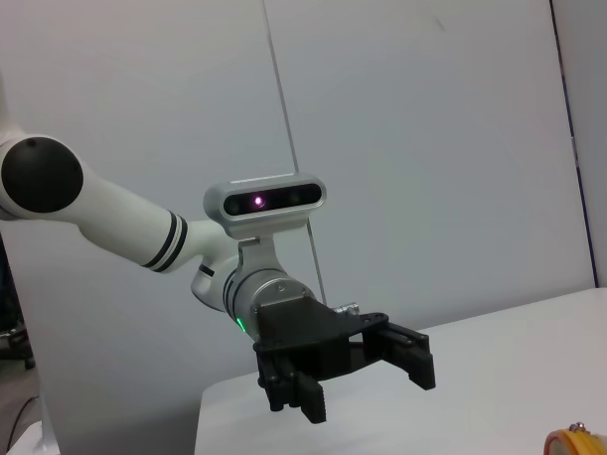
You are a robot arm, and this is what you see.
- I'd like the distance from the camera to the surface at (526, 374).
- 679 mm
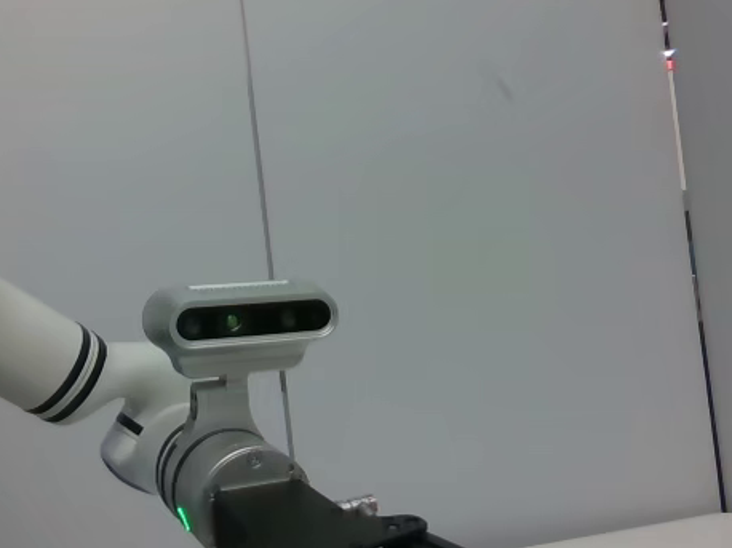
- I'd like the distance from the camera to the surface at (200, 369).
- 466 mm
